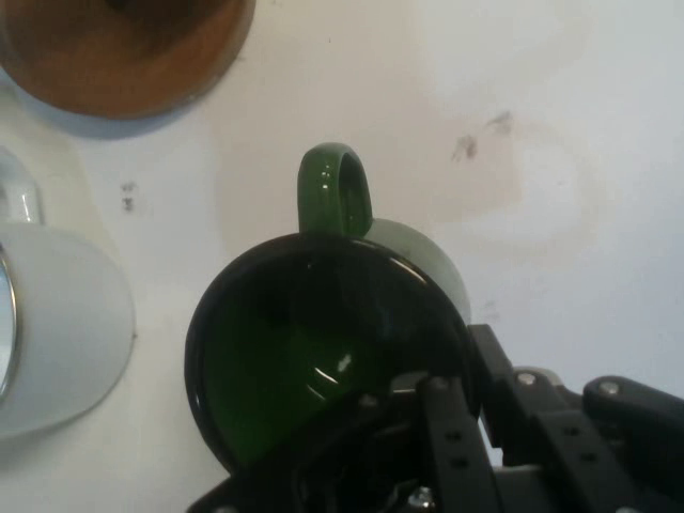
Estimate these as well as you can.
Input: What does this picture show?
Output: A black gripper is positioned over a green mug on a pale, marked surface, with a white mug and a brown rounded object nearby.
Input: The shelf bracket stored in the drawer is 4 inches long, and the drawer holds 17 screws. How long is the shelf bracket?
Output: The shelf bracket is 4 inches long.
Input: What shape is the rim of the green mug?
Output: The rim is round.
Input: how far is the white mug at (53,321) from the green mug at (310,354) in real life
A rough figure will do. Reply in plain English.
Output: I'd say 4 inches.
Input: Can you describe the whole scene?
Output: A glossy green mug with a dark rim sits on a whitish surface with stains and smudges, and a black gripper reaches in from the bottom. A white mug is partly visible at the left edge. Part of a brown rounded object shows in the top left corner.
Input: Say whether pixel (263,298) sits closer to the lens than the white mug at (53,321) does. Yes or no?
Output: Yes
Input: If I'm looking through this camera, how far away is the green mug at (310,354)? A rough figure will do. Reply in plain English.
Output: Maybe 9 inches.
